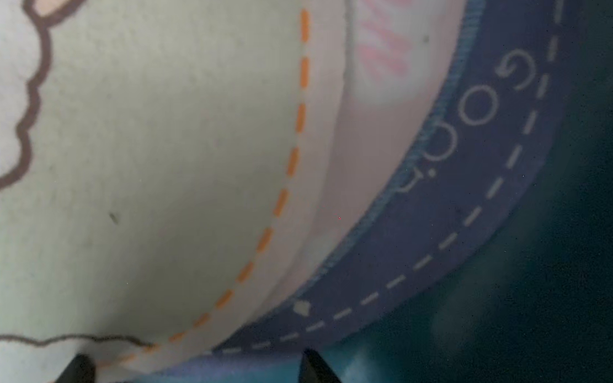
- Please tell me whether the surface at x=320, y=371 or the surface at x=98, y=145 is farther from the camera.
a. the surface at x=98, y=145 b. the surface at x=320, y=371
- b
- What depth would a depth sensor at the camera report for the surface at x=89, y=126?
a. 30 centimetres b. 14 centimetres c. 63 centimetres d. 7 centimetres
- d
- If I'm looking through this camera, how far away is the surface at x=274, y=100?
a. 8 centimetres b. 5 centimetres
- a
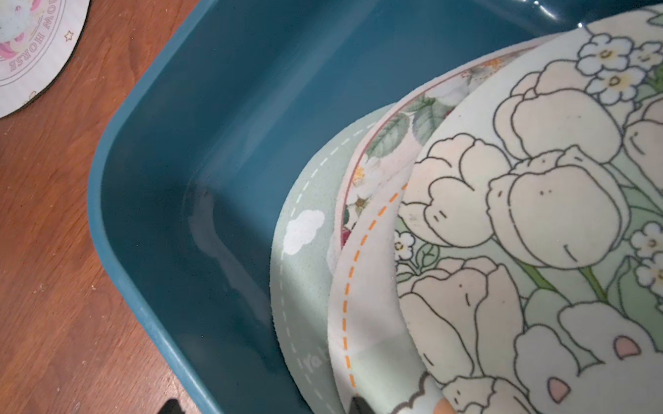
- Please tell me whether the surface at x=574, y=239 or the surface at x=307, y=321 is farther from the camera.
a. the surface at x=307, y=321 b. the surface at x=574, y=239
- a
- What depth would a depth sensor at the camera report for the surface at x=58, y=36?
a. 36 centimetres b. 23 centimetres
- b
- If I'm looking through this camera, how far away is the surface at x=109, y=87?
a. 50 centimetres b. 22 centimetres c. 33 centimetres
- b
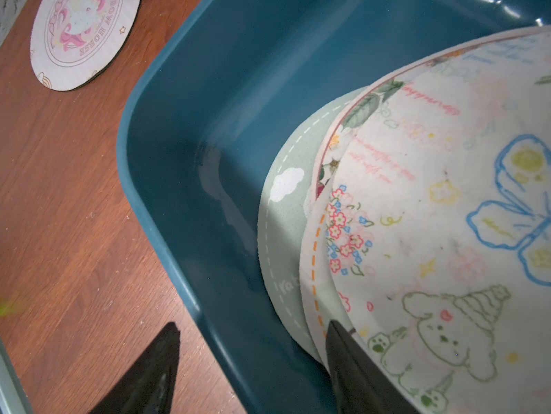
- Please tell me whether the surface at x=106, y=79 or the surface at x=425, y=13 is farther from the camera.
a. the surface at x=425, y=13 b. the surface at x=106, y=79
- b
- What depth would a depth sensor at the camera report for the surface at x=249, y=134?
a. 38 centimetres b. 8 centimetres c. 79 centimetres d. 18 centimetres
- d
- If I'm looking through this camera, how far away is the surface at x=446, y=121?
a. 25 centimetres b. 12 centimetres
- b
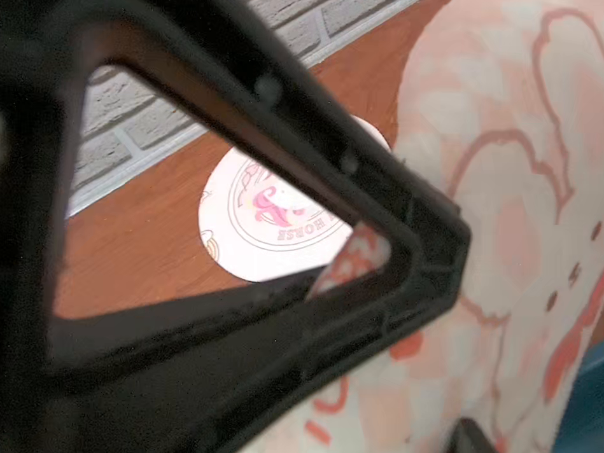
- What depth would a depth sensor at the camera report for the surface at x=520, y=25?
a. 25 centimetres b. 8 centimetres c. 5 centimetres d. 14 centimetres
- b
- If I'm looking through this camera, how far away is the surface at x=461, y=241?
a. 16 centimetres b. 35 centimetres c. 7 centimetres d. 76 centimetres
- c
